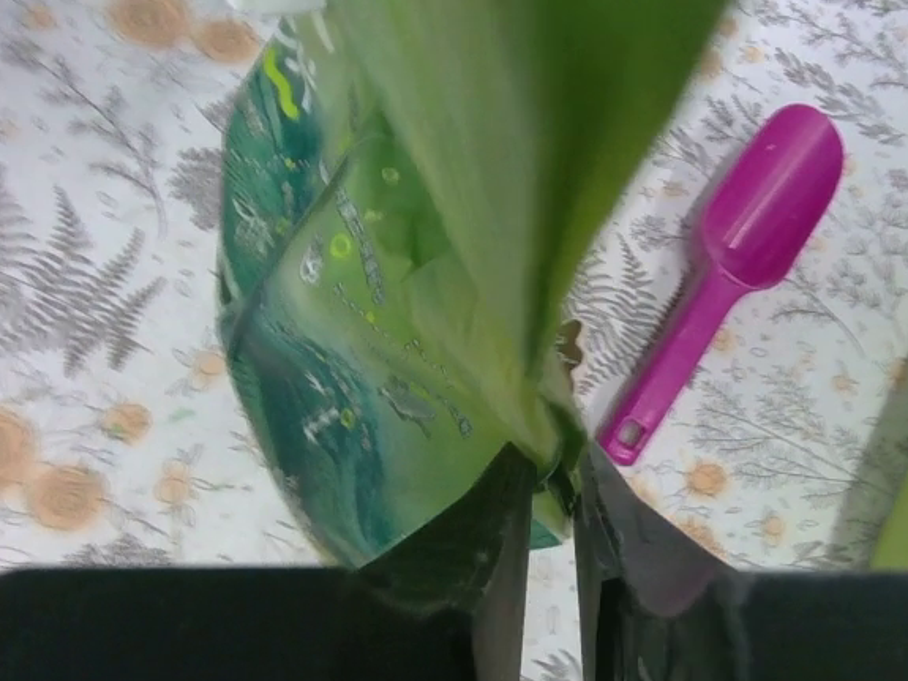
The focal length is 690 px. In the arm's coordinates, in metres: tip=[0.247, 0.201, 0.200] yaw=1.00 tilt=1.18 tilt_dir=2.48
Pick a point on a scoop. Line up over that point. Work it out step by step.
Scoop: at (765, 209)
Spot straight below the gripper: (552, 455)
Gap right in the image ≈ 0.145 m
Gap up in the image ≈ 0.162 m
Image right, in the arm's axes = (cos(yaw), sin(yaw)) = (cos(1.00), sin(1.00)) = (0.540, 0.841)
Image up, in the arm's axes = (-sin(yaw), cos(yaw)) = (-0.841, 0.540)
Move = gap right × image right + gap up × image up = 0.145 × (0.540, 0.841) + 0.162 × (-0.841, 0.540) = (-0.058, 0.209) m
Goal = tip + move = (0.247, 0.201) + (-0.058, 0.209) = (0.189, 0.410) m
Length of the move = √((-0.058)² + 0.209²) = 0.217 m
Lined up to begin with (within 0.02 m)? 0.217 ≥ 0.02, so no
